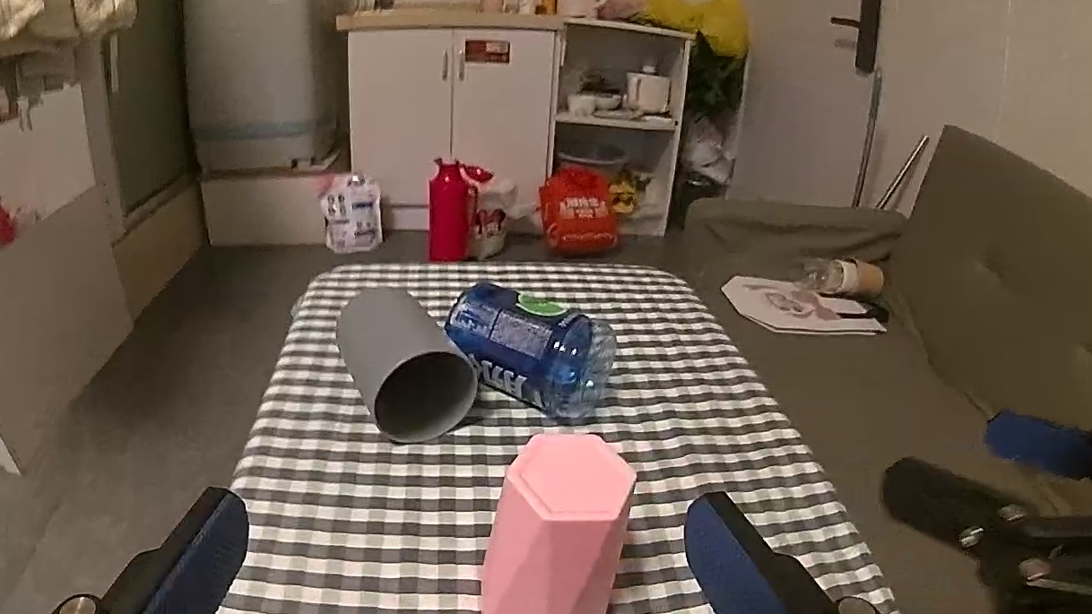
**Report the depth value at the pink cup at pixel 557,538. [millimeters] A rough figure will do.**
The depth of the pink cup at pixel 557,538 is 198 millimetres.

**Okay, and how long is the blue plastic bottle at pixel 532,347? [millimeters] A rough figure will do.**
The real-world length of the blue plastic bottle at pixel 532,347 comes to approximately 120 millimetres.

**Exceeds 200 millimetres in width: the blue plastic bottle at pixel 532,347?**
No

